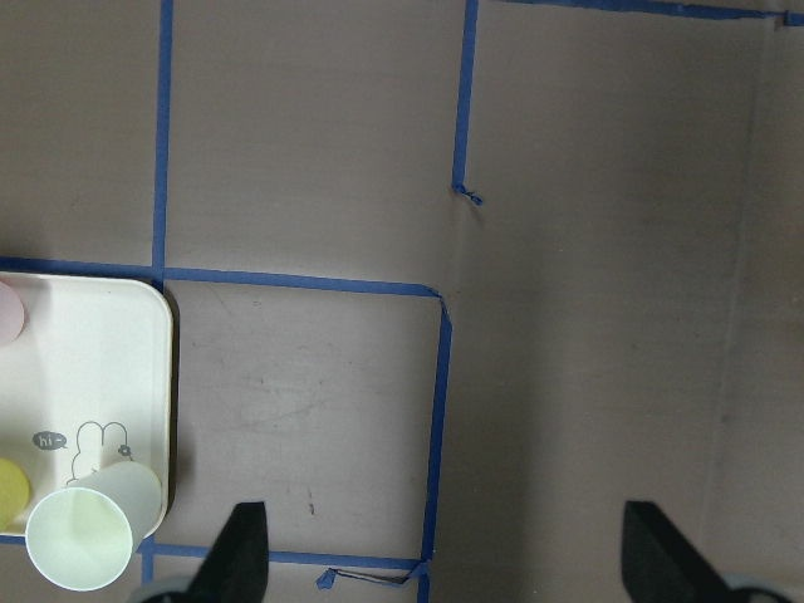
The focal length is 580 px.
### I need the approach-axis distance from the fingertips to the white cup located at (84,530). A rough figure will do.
28 cm

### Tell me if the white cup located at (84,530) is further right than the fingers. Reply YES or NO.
NO

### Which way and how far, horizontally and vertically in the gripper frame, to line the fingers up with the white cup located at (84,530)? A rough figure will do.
left: 27 cm / down: 16 cm

